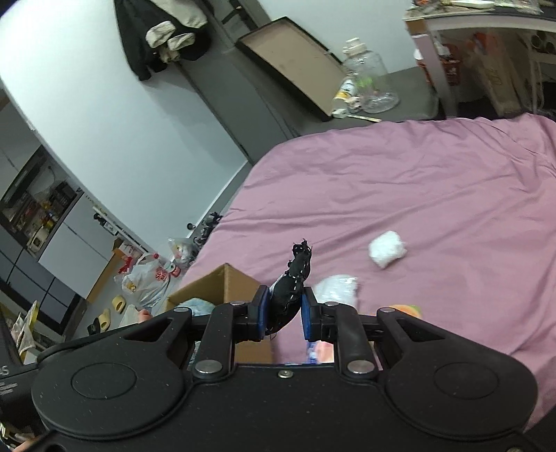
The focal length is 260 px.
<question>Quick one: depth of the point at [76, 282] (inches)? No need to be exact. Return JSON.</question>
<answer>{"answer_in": 71}</answer>
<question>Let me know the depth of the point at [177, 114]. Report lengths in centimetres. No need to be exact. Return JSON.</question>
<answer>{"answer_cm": 134}</answer>
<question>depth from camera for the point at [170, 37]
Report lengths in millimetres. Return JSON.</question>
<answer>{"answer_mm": 855}</answer>
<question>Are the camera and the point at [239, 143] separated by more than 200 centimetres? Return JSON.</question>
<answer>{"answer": false}</answer>
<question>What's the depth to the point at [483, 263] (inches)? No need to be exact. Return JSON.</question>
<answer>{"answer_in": 9}</answer>
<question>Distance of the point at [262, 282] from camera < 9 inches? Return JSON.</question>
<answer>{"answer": false}</answer>
